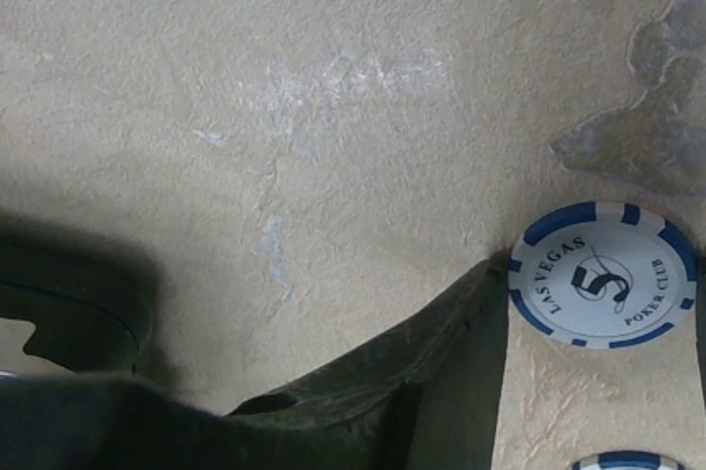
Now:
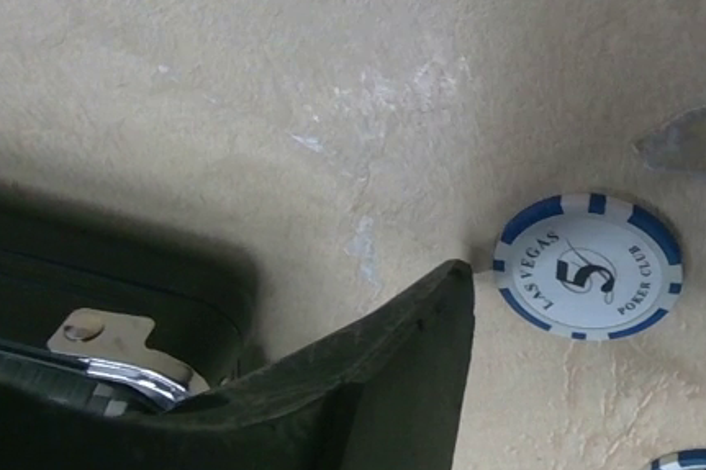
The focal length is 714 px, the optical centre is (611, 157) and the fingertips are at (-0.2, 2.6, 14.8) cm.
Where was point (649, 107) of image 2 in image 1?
[564, 107]
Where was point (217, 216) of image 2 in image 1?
[111, 214]
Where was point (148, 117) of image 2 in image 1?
[32, 107]
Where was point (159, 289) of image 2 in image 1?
[44, 291]
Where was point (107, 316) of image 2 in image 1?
out of view
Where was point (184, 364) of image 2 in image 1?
[67, 370]
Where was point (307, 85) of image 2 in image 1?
[208, 78]
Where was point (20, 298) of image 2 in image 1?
out of view
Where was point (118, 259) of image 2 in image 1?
out of view
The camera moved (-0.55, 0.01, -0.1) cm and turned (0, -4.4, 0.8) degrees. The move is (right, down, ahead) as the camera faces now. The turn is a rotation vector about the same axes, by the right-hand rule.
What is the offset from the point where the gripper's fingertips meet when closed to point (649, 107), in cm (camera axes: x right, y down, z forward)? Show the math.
Match in image 1: (564, 107)
Lens distortion: small
Without the rotation = (564, 107) rotated by (0, 4.4, -0.8) degrees = (618, 107)
Shift in x = 618 − 649 = -31 px
Pixels from centre = 618 − 611 = 7 px
Depth = (focal length × move right − pixels from centre × move ahead) ÷ shift = (714 × (-0.55) − 7 × (-0.1)) ÷ (-31) = (-392.7 − (-0.7)) ÷ (-31) = -392 ÷ (-31) = 12.6 cm
Right of the camera = (x − centre x) × depth ÷ focal length = (649 − 611) × 12.6 ÷ 714 = 0.7 cm
Down from the camera = (y − centre y) × depth ÷ focal length = (107 − 157) × 12.6 ÷ 714 = -0.9 cm
Offset = (right, down, depth) − fingertips = (0.7, -0.9, 12.6) − (-0.2, 2.6, 14.8) = (0.9, -3.5, -2.2) cm
Between the fingers? no
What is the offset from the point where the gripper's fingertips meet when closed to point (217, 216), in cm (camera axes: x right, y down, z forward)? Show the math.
Match in image 1: (111, 214)
Lens distortion: small
Without the rotation = (111, 214) rotated by (0, 4.4, -0.8) degrees = (189, 218)
Shift in x = 189 − 217 = -28 px
Pixels from centre = 189 − 611 = -422 px
Depth = (focal length × move right − pixels from centre × move ahead) ÷ shift = (714 × (-0.55) − (-422) × (-0.1)) ÷ (-28) = (-392.7 − 42.2) ÷ (-28) = -434.9 ÷ (-28) = 15.5 cm
Right of the camera = (x − centre x) × depth ÷ focal length = (217 − 611) × 15.5 ÷ 714 = -8.6 cm
Down from the camera = (y − centre y) × depth ÷ focal length = (216 − 157) × 15.5 ÷ 714 = 1.3 cm
Offset = (right, down, depth) − fingertips = (-8.6, 1.3, 15.5) − (-0.2, 2.6, 14.8) = (-8.4, -1.3, 0.7) cm
Between the fingers? no
